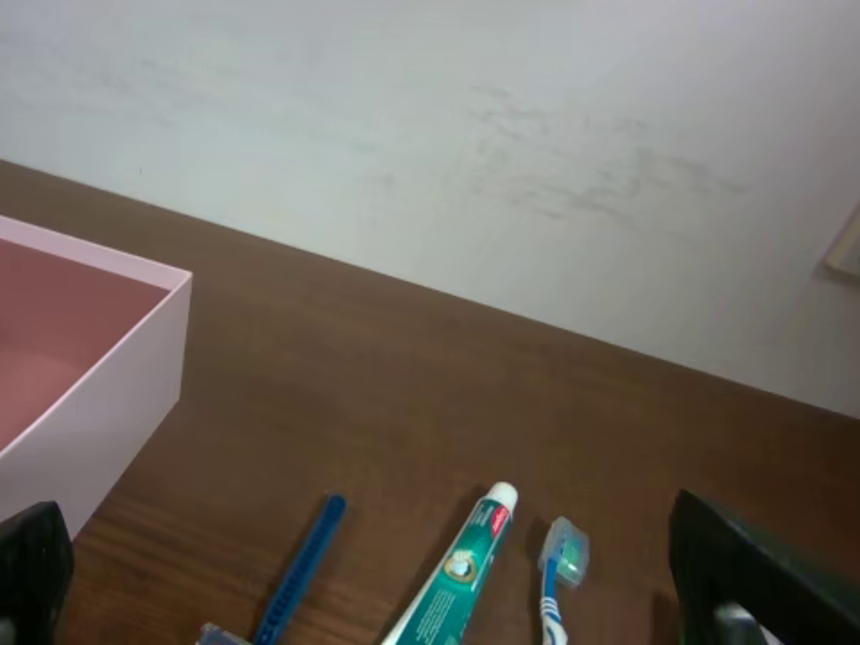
Q1. How far must the jaws travel forward to reach the level of the toothpaste tube at (x=461, y=572)? Use inches.
A1. About 5.5 inches.

Q2. how far the blue razor at (x=300, y=572) from gripper fingers
Use inches.
A2. About 8.0 inches.

Q3. How far off are the gripper fingertips from the blue toothbrush at (x=561, y=572)? Use inches.
A3. About 10.6 inches.

Q4. Gripper-to-toothpaste tube at (x=461, y=572) alignment offset, please. Use inches.
A4. 2.2 inches right, then 6.4 inches down.

